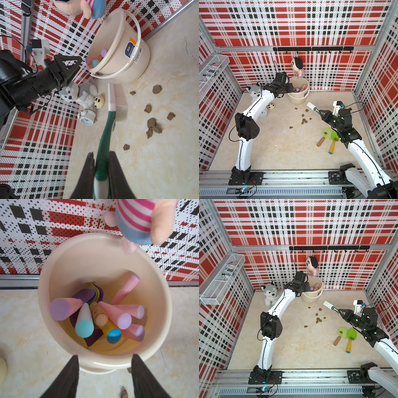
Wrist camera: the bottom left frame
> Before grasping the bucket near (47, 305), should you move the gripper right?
no
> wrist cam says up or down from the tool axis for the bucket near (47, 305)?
Up, as the camera sees it.
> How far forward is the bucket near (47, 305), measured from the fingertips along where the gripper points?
Around 6.0 cm forward.
